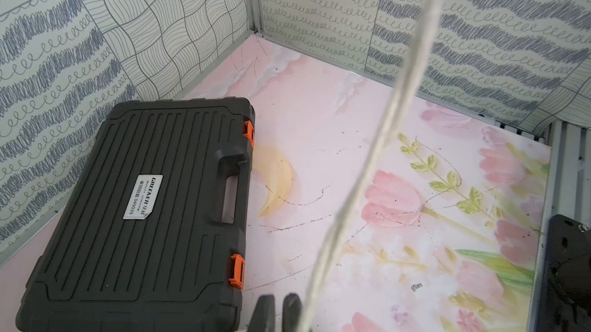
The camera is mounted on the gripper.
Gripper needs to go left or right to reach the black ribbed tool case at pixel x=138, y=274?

Left

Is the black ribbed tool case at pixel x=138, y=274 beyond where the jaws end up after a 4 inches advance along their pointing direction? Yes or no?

Yes

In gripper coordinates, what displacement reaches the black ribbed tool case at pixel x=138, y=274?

7.1 inches to the left / 7.4 inches down / 7.1 inches forward

